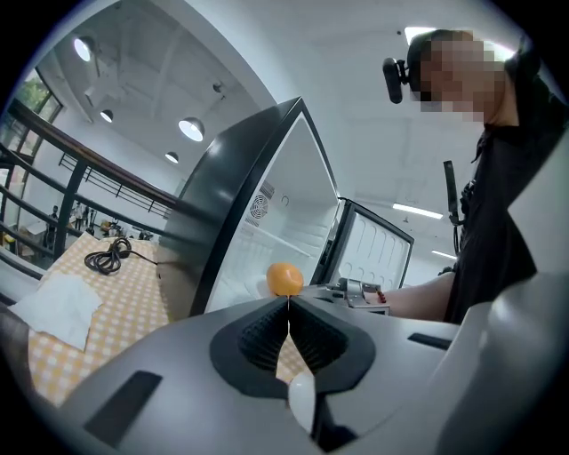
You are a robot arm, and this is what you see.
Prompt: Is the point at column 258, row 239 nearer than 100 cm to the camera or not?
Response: yes

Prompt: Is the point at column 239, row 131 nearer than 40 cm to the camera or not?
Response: yes

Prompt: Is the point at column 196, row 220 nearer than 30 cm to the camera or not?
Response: yes

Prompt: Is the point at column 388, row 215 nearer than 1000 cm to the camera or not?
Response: yes

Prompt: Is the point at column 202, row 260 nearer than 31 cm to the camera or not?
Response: yes

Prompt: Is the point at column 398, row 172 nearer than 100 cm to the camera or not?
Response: no

